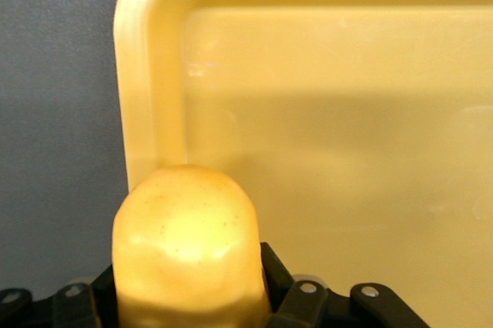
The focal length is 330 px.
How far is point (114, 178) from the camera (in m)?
0.18
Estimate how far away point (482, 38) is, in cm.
16.3
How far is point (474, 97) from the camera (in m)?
0.17
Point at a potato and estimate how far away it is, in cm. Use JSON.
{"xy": [189, 254], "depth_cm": 9.6}
